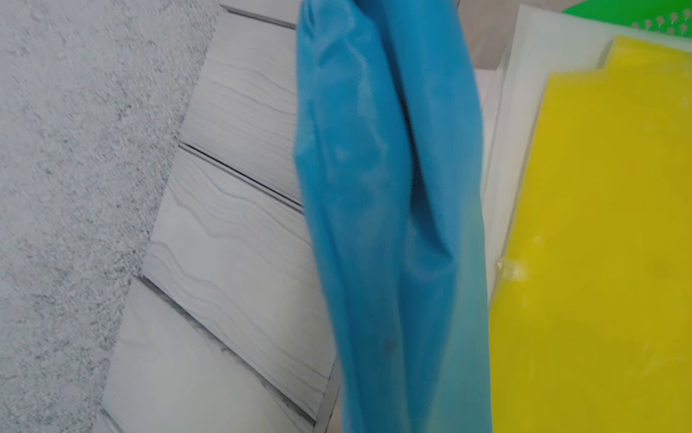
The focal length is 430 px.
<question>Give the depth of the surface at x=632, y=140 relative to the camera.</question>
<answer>Maybe 246mm.</answer>
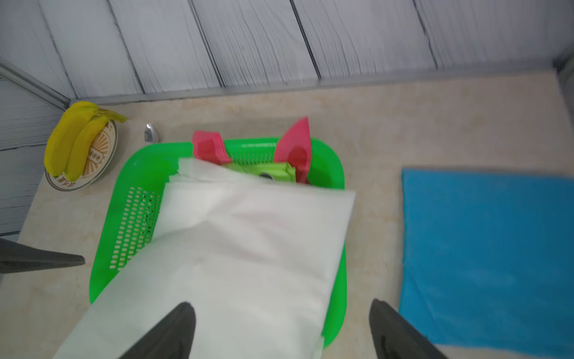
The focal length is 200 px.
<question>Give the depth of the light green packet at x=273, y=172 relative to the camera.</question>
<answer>Maybe 313mm.</answer>
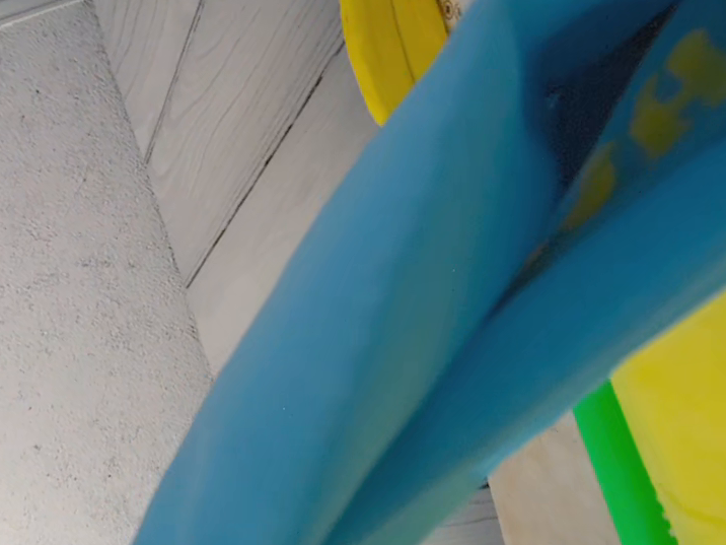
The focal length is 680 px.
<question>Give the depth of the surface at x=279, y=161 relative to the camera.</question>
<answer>Maybe 667mm.</answer>
